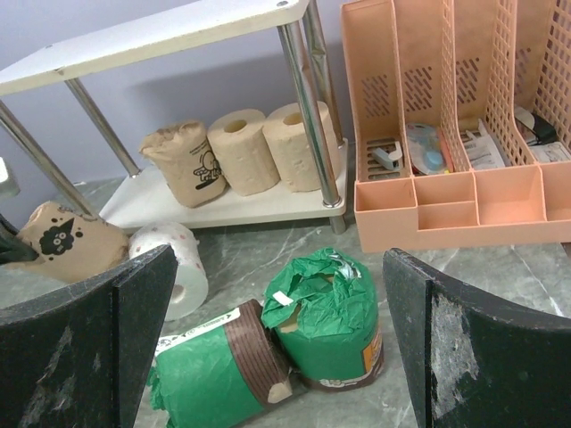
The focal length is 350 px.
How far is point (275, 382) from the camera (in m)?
0.362
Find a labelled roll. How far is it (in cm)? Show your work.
Location: (179, 149)
Edges: (166, 127), (200, 204)
Span in the image = √((200 − 166)² + (204 − 127)²) = 84 px
Physical span ≈ 14.3 cm
Distance = focal length × physical span ÷ span in the image = 350 × 14.3 ÷ 84 = 59.6 cm
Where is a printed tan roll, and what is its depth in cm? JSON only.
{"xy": [236, 138], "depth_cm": 55.6}
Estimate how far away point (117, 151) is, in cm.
74.1
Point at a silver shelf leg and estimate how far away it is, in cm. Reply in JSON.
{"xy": [76, 86], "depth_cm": 64.5}
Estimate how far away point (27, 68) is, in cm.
50.2
